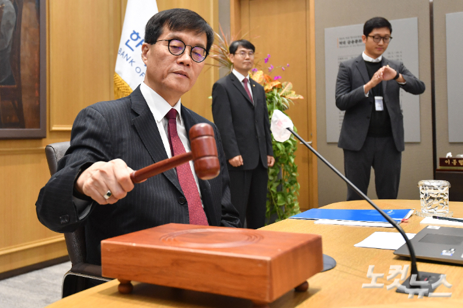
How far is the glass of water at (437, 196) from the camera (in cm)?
145.4
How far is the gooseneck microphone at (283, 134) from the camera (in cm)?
73.2
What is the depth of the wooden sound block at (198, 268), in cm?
61.3
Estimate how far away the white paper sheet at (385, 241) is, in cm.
106.2
